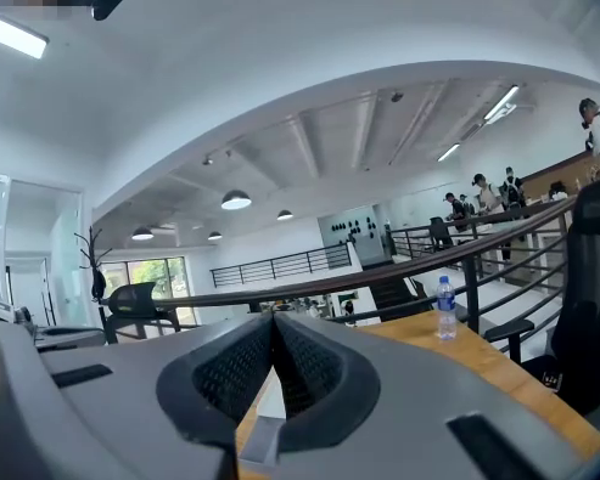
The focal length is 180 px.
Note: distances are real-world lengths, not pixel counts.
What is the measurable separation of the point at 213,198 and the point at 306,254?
374.9cm

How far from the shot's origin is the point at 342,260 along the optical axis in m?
6.471

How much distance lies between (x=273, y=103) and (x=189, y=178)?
3899mm

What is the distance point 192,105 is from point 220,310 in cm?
622.3

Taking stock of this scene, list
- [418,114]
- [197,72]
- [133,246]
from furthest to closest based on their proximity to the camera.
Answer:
[133,246] → [418,114] → [197,72]

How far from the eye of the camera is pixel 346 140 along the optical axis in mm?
4391

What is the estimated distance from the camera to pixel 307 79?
0.933 m

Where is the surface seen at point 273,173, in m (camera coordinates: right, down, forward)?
(-0.802, -2.065, 5.337)

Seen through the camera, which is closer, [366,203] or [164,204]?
[164,204]

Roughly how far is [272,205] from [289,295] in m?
5.806

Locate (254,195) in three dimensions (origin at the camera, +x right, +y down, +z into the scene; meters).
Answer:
(-1.615, -1.628, 6.308)

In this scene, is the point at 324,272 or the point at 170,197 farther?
the point at 324,272

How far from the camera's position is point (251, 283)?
680.1 centimetres

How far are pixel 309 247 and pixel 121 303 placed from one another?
239.32 inches

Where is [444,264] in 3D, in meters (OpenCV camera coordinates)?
(0.774, 0.140, 0.864)

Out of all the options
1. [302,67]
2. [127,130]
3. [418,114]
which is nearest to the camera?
[302,67]

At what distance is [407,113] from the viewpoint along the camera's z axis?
130.57 inches

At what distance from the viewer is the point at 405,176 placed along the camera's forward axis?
5828mm

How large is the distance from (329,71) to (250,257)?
6.586m

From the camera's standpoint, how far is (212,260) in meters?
6.905

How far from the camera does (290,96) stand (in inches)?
38.38

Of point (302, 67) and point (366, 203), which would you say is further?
point (366, 203)

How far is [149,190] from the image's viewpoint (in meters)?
3.791
